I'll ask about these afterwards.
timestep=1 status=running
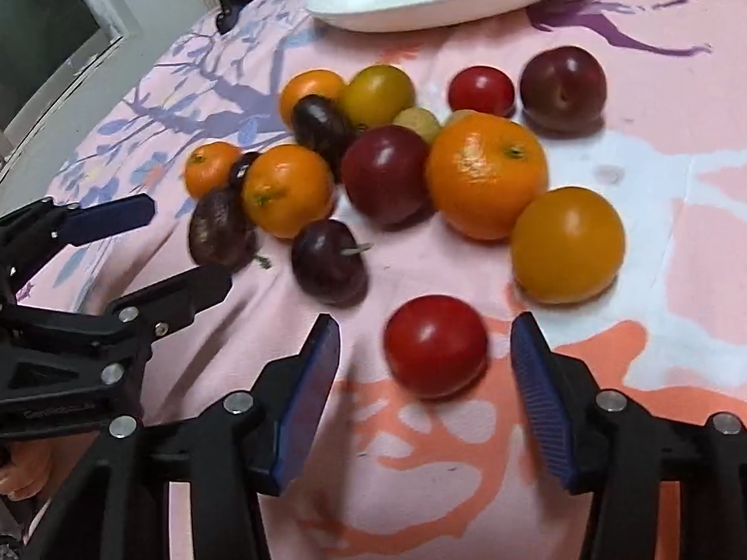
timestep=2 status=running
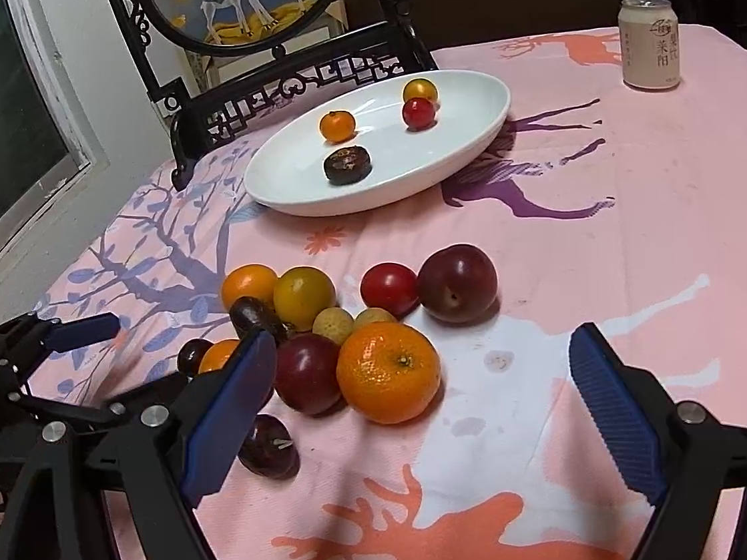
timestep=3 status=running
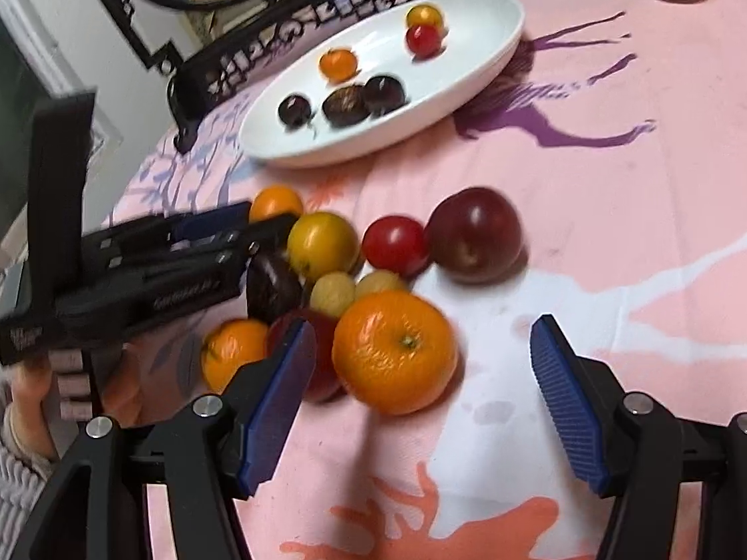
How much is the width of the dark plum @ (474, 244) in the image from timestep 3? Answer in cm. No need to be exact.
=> 4cm.
